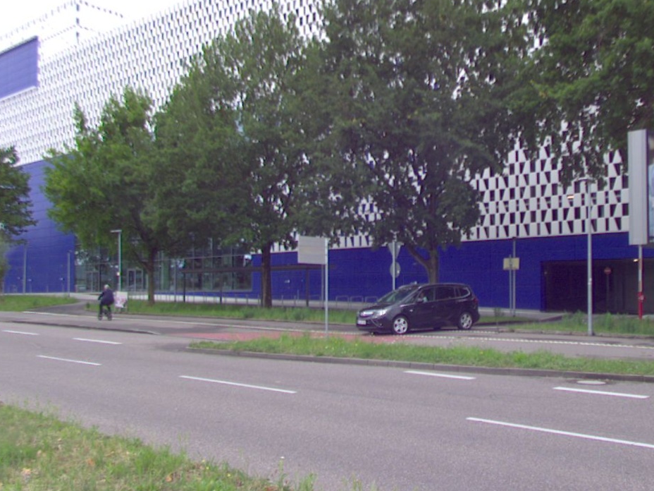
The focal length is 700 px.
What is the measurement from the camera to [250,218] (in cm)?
4141

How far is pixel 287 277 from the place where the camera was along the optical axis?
187ft

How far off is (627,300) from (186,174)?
30494 millimetres

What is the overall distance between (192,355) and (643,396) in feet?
38.3

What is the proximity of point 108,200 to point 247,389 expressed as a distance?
37.7 meters

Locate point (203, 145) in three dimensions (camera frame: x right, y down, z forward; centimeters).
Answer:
(-596, -471, 3507)

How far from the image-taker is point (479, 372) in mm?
13035

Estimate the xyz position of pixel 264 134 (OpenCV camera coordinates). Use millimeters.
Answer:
(-2990, -5291, 35081)

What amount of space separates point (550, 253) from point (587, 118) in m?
17.9

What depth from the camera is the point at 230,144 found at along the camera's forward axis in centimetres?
3541

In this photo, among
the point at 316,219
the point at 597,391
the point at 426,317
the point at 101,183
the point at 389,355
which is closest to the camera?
the point at 597,391

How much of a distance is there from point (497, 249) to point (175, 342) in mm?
26390

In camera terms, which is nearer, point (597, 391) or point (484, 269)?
point (597, 391)

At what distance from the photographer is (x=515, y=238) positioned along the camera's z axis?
142 ft

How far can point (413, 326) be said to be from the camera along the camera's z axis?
22777 millimetres

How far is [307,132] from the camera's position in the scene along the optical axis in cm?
3260

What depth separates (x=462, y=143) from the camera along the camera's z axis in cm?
2621

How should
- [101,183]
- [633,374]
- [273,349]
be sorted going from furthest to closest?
[101,183] → [273,349] → [633,374]

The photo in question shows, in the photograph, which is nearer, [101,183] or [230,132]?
[230,132]

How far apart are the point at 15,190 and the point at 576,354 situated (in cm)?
5618

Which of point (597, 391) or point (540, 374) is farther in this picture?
point (540, 374)

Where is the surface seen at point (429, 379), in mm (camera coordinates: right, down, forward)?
(1802, 2276, 12180)

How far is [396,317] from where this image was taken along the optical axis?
22.7m
